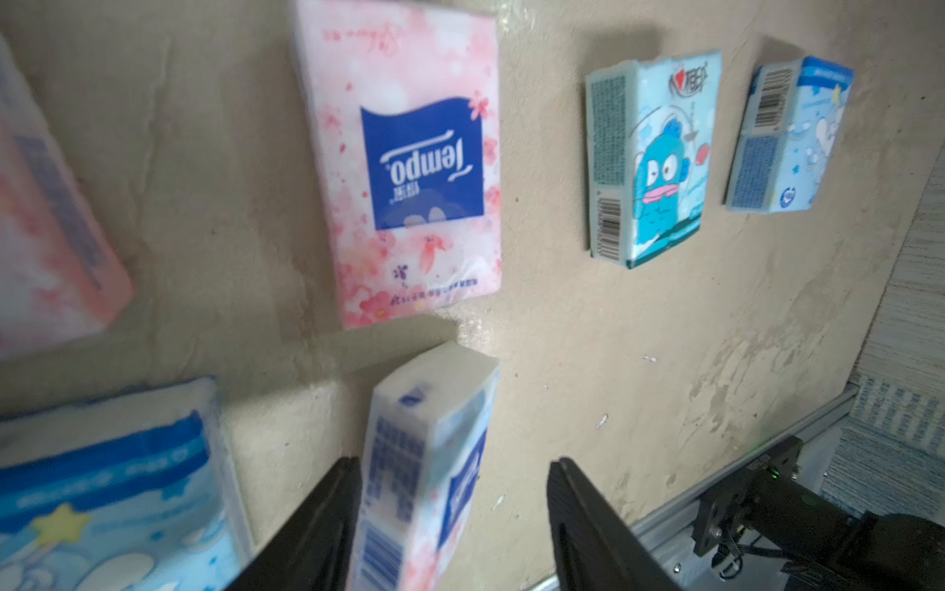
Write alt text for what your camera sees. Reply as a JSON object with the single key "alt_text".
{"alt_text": "Two dark gripper fingers above a worn beige surface with several pink and blue tissue packets spread across it."}
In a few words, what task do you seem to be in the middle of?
Picking up small tissue packets
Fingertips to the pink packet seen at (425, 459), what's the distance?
1.0 centimetres, roughly.
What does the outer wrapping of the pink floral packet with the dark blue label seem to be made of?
It seems to be made of thin, glossy printed plastic film.
